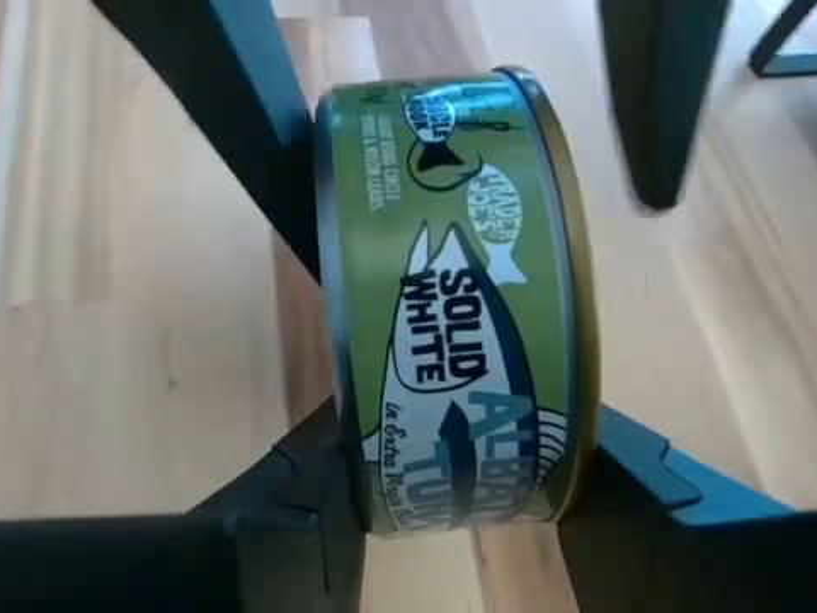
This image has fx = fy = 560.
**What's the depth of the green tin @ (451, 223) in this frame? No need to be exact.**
71 mm

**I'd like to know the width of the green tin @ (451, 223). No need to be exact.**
33 mm

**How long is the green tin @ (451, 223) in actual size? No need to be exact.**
67 mm

